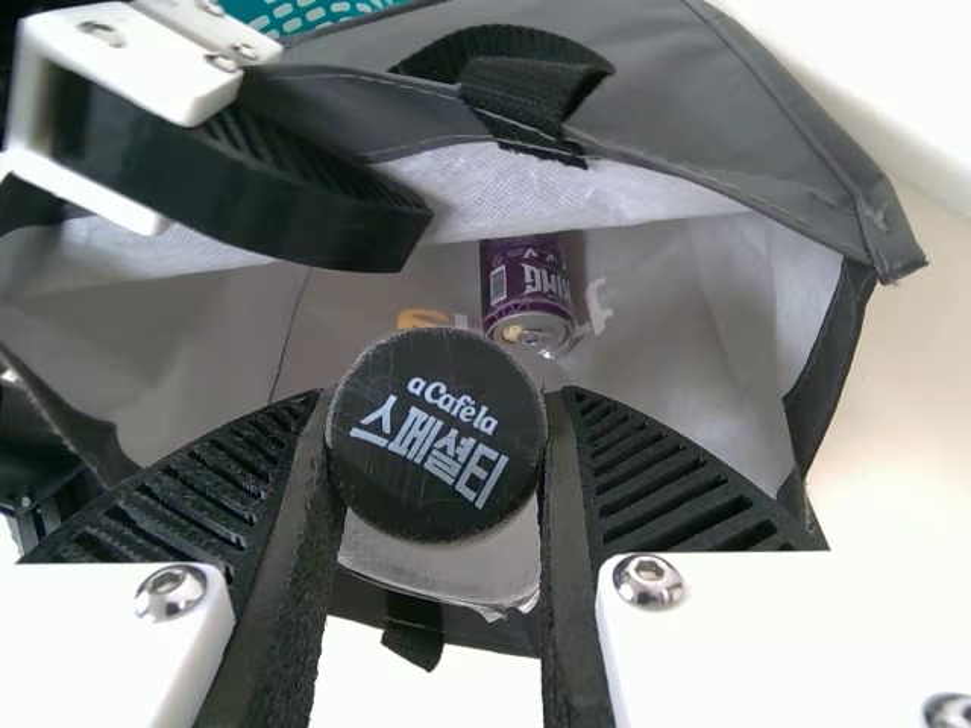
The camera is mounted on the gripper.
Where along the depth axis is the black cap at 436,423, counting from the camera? Around 10.0 cm.
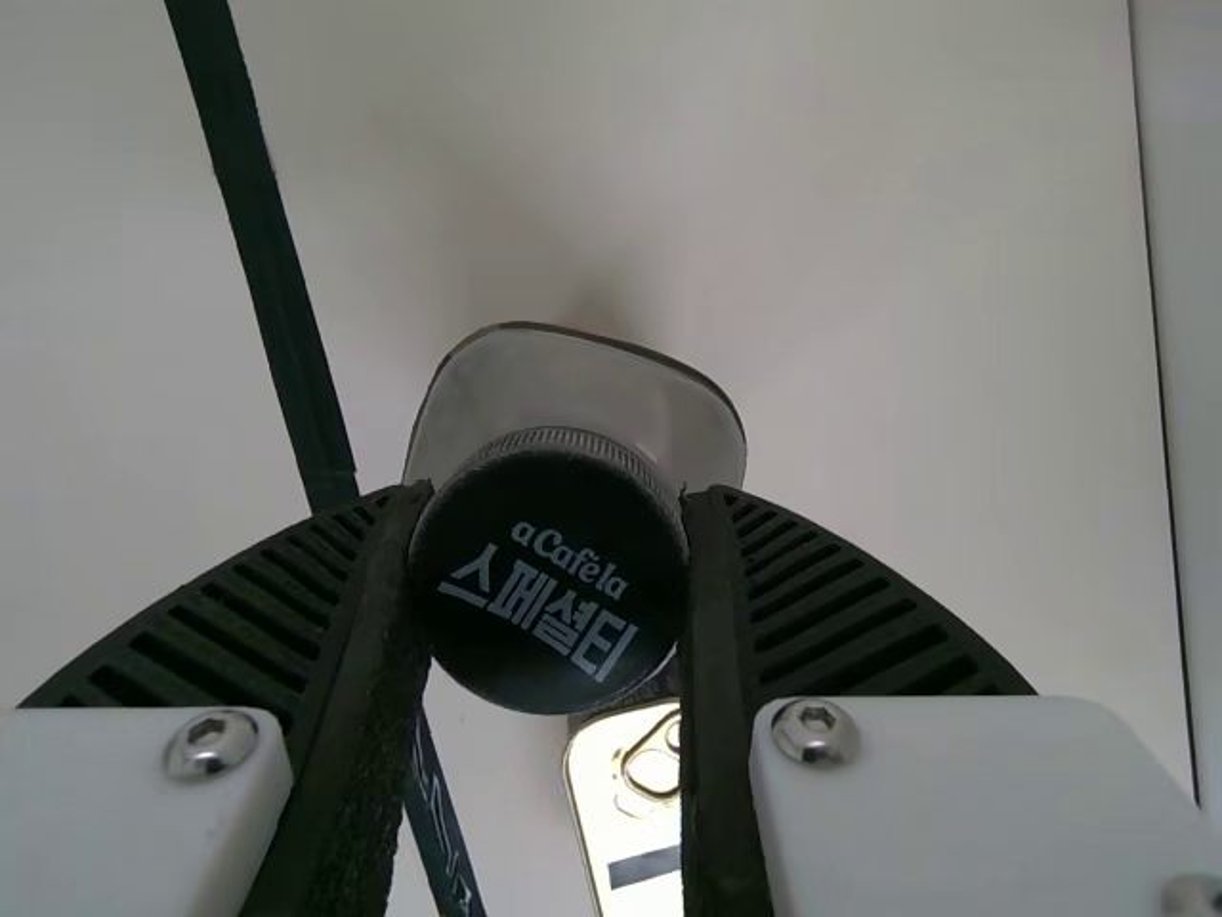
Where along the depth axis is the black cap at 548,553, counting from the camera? Around 9.6 cm.
